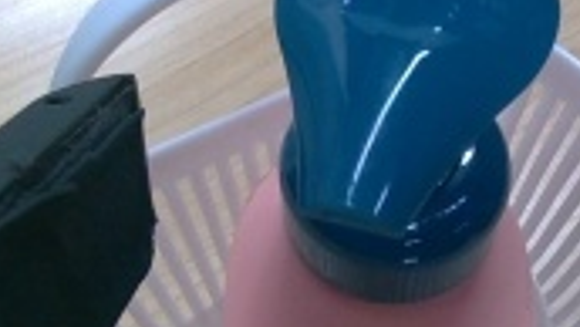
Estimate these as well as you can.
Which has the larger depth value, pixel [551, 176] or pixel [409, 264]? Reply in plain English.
Pixel [551, 176], by depth.
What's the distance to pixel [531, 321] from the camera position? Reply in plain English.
Roughly 147 millimeters.
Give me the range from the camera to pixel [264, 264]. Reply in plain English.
It's roughly 137 millimeters from the lens.
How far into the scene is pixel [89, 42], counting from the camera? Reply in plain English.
Its depth is about 129 millimeters.
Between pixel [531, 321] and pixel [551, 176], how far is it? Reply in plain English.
Best guess: 57 millimeters.
